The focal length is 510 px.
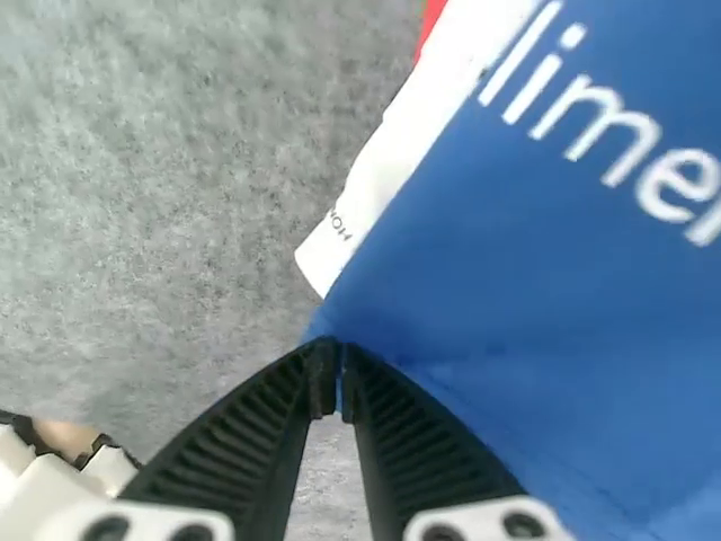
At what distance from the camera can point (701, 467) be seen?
11.2cm

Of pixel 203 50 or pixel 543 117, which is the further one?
pixel 203 50

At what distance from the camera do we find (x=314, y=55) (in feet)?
0.495

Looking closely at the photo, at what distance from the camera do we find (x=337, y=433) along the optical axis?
0.230 meters

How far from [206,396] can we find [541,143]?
0.185m

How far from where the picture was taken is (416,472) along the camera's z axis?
0.290 feet

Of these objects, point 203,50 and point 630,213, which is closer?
point 630,213

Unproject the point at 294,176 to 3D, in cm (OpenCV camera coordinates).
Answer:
(-2.6, -3.2, 17.1)

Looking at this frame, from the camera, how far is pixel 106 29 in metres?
0.154

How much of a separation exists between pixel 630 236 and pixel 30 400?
261 mm

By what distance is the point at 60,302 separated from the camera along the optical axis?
0.209 metres

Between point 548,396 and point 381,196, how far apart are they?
2.50 inches

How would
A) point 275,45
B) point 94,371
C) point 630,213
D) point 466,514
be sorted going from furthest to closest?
point 94,371 → point 275,45 → point 630,213 → point 466,514

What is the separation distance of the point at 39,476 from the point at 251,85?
7.55 inches

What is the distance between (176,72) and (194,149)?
24mm

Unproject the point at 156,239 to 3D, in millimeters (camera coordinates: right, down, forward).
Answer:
(-80, -12, 189)

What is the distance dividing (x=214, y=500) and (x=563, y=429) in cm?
8.0

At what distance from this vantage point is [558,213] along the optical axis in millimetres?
102

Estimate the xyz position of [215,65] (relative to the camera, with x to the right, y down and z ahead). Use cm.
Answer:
(-4.8, -6.3, 15.6)

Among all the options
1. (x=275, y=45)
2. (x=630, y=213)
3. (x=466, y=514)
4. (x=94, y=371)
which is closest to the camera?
(x=466, y=514)

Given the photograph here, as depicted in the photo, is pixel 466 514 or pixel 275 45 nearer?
pixel 466 514

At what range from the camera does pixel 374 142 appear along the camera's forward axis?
0.131m

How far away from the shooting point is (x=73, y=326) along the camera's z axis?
8.44 inches
